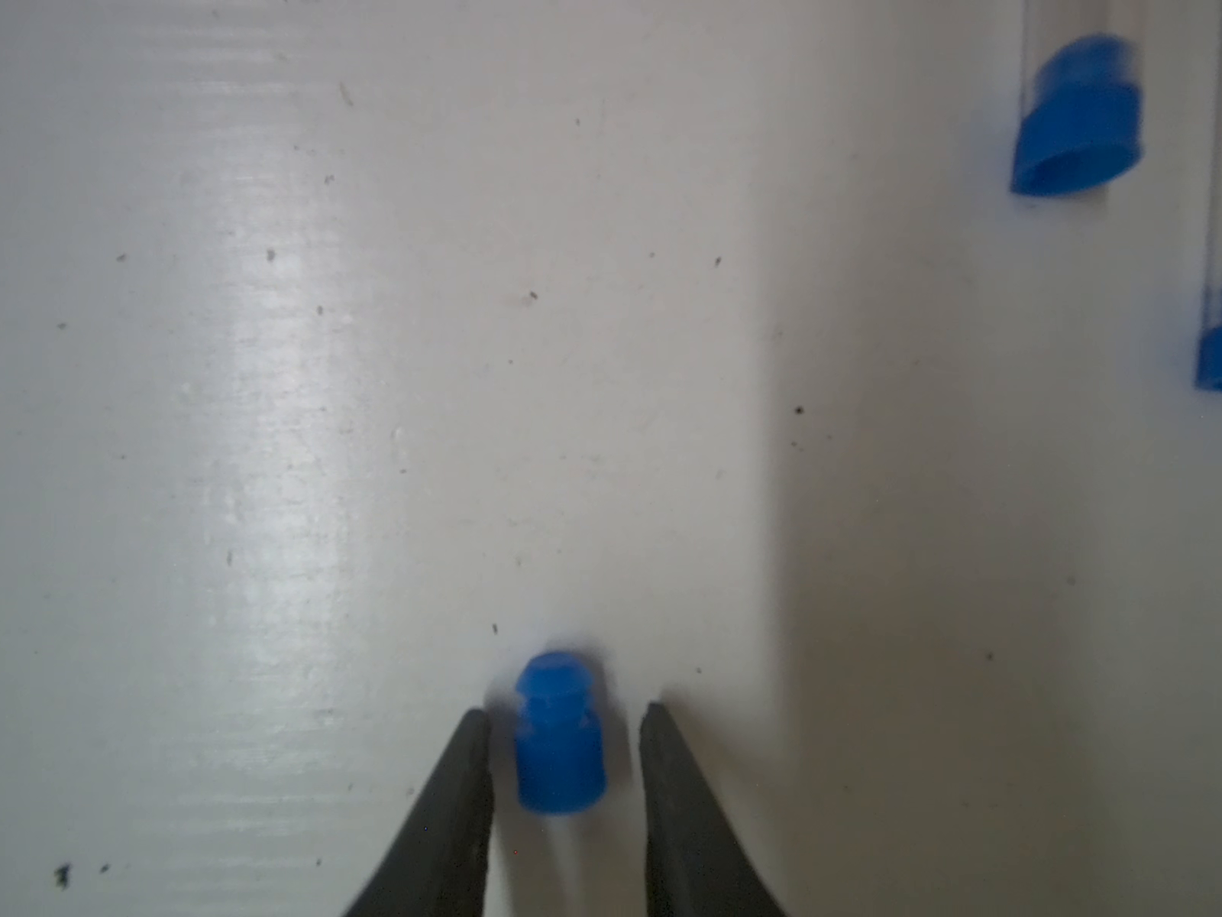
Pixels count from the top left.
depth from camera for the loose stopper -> About 3.5 inches.
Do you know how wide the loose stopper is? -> About 0.6 inches.
